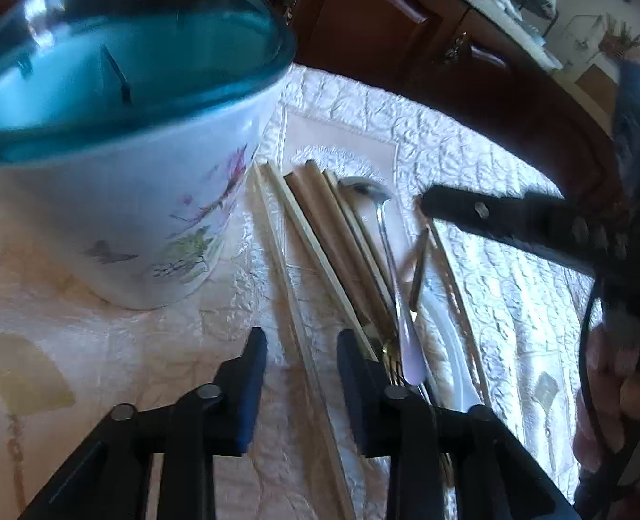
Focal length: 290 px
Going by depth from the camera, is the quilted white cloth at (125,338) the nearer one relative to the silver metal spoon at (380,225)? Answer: yep
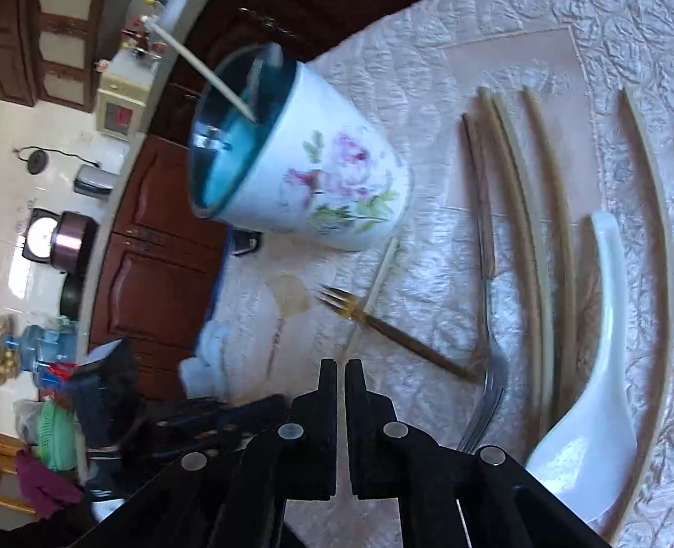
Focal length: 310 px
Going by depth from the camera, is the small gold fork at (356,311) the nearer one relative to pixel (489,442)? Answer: nope
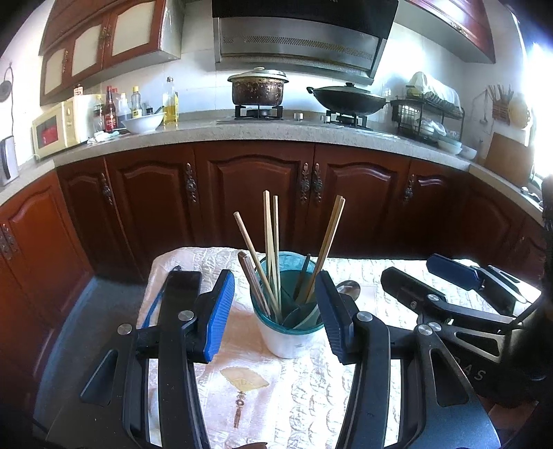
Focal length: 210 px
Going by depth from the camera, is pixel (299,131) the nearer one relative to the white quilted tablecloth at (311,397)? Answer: nope
